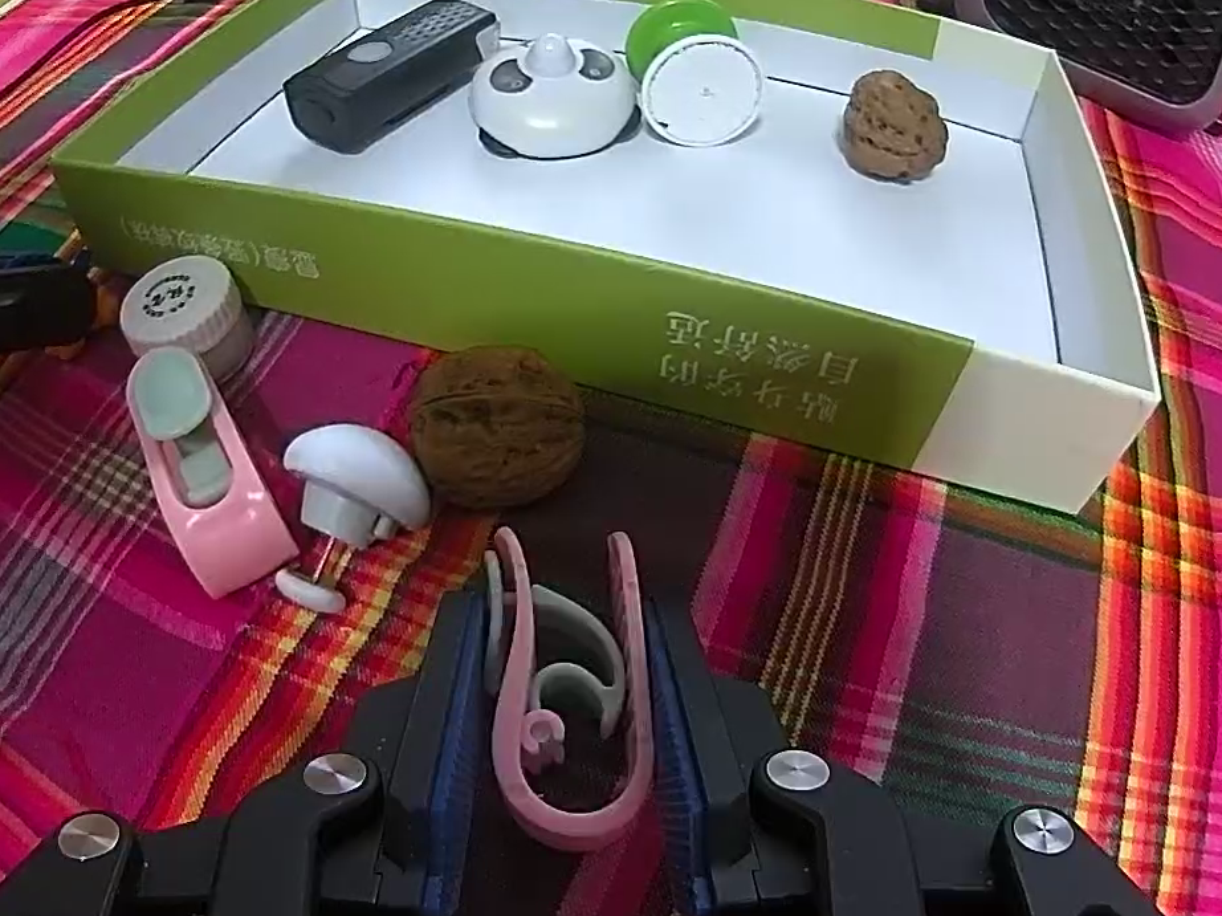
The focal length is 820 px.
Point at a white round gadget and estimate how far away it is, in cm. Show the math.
Location: (552, 96)
Opposite edges: (470, 107), (635, 87)
Apparent size = sqrt((635 - 470)^2 + (107 - 87)^2) = 166 px
Real size: about 4.5 cm
Depth = focal length * real size / apparent size = 820 * 4.5 / 166 = 22.2 cm
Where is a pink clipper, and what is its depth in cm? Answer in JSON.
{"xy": [202, 471], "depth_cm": 13.1}
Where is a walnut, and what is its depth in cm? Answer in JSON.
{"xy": [496, 424], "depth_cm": 13.3}
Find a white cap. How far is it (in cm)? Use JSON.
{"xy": [182, 312], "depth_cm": 15.6}
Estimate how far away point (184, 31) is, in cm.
29.9
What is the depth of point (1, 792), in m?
0.11
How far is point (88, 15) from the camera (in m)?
0.33
